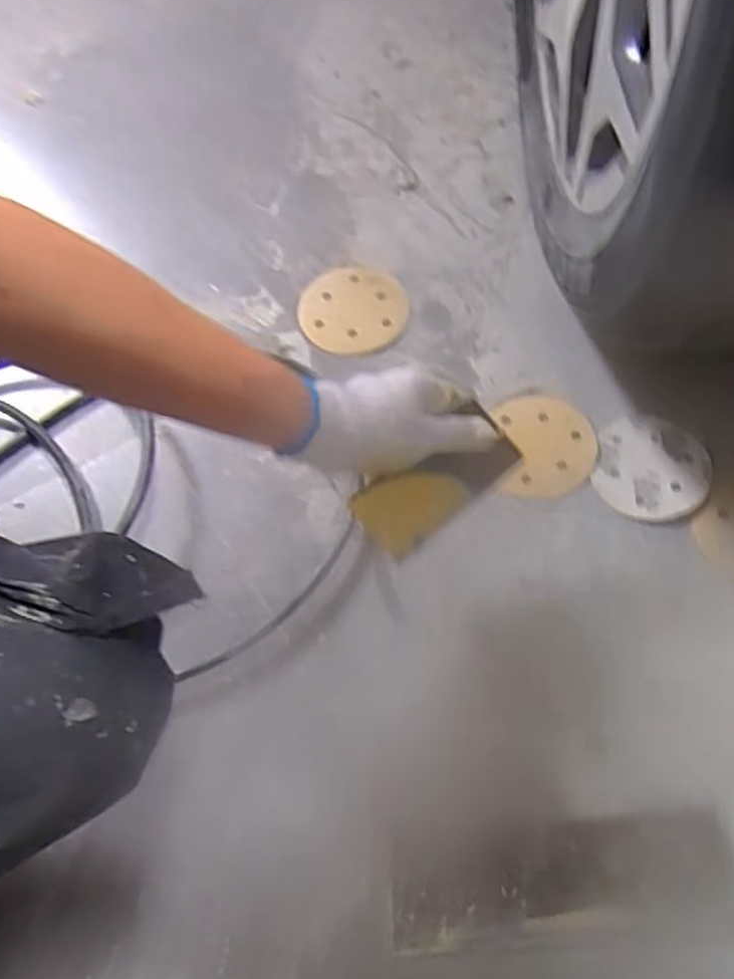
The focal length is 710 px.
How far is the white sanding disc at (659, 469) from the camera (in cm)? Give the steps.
Opposite edges: (590, 475), (713, 475)
True span ≈ 12.1 cm
Span in pixels = 713 − 590 = 123 px
Depth = focal length × true span / span in pixels = 710 × 12.1 / 123 = 69.8 cm
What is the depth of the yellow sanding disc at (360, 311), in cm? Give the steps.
Opposite edges: (296, 311), (410, 311)
True span ≈ 12.6 cm
Span in pixels = 410 − 296 = 114 px
Depth = focal length × true span / span in pixels = 710 × 12.6 / 114 = 78.5 cm
